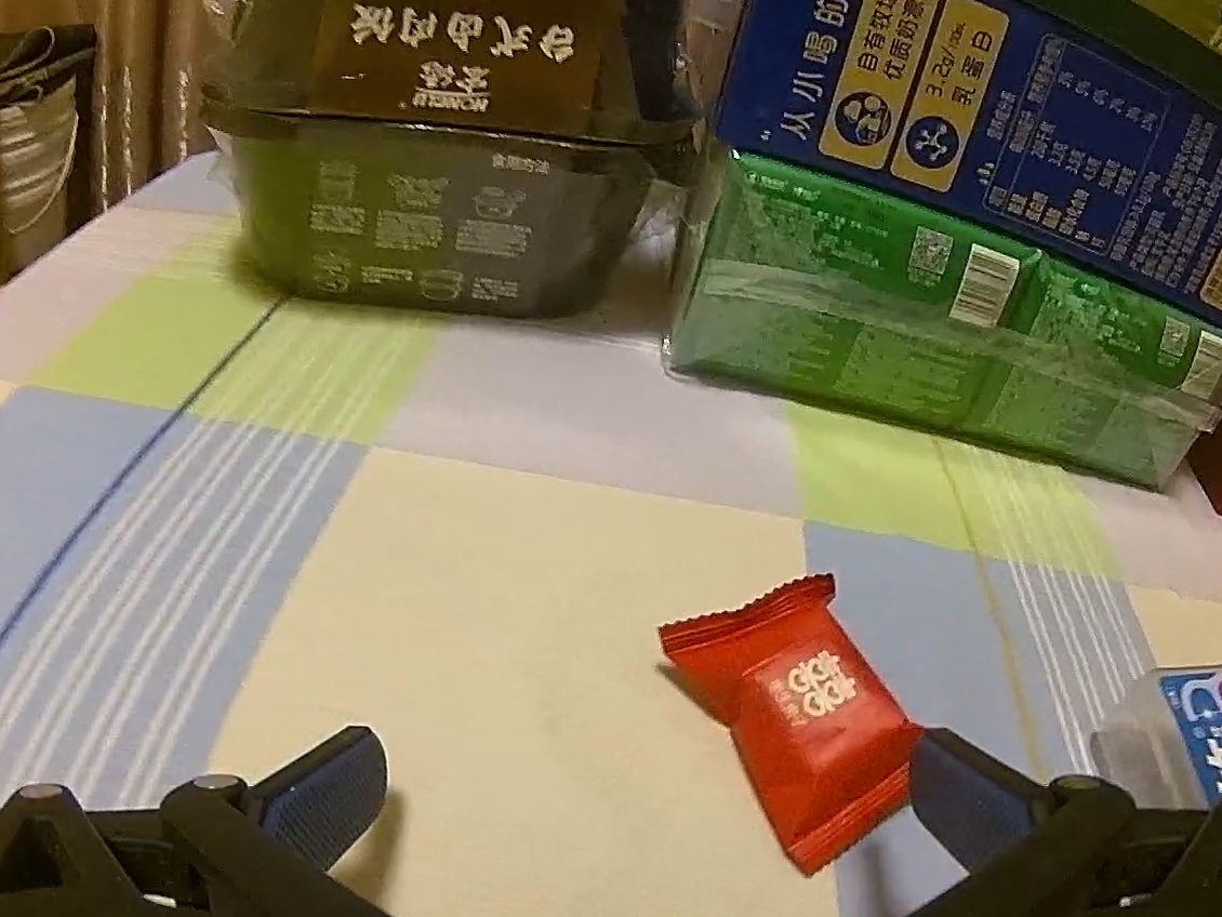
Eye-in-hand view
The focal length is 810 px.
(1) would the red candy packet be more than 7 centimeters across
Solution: No
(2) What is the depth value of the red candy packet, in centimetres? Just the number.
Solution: 17.8
